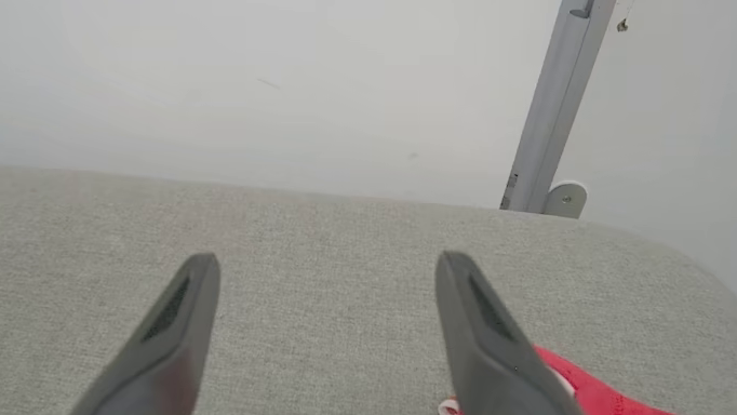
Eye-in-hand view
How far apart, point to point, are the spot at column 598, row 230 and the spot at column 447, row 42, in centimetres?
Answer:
Around 21.0 cm.
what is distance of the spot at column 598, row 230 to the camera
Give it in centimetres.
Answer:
Around 44.1 cm.
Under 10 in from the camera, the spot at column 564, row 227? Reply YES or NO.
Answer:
NO.
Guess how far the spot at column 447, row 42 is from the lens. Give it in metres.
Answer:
Around 0.499 m.
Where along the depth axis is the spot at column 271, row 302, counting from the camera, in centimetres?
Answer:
Around 31.0 cm.
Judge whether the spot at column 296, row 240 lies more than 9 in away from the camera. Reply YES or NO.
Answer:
YES.
